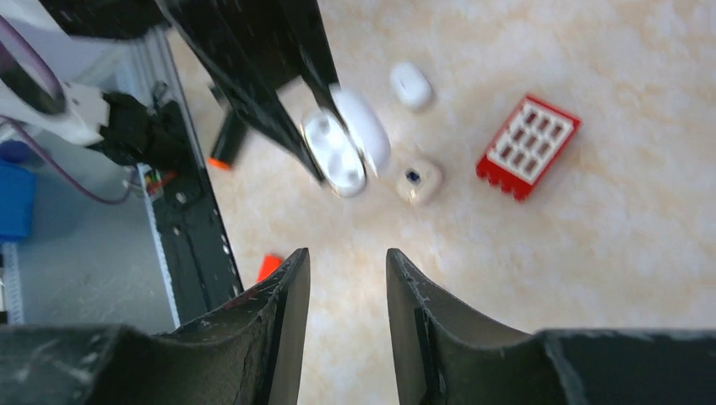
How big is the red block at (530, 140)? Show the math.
Real size ≈ 10.0 cm
Edges: (497, 186), (555, 107)
Apparent size = √((555 - 497)² + (186 - 107)²) = 98 px
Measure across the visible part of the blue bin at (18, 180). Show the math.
Real size ≈ 14.4 cm
Edges: (18, 167), (18, 240)
Apparent size = 240 - 167 = 73 px
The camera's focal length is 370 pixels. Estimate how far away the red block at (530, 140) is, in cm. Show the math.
Distance from the camera = focal length × real size / apparent size = 370 × 10.0 / 98 = 37.8 cm
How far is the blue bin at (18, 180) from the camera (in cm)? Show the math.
Distance from the camera = focal length × real size / apparent size = 370 × 14.4 / 73 = 73.0 cm
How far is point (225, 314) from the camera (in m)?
0.08
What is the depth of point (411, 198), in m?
0.43
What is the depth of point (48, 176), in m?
0.72
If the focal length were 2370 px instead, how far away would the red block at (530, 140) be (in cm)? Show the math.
Distance from the camera = focal length × real size / apparent size = 2370 × 10.0 / 98 = 241.8 cm
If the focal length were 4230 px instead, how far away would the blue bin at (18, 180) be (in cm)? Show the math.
Distance from the camera = focal length × real size / apparent size = 4230 × 14.4 / 73 = 834.4 cm
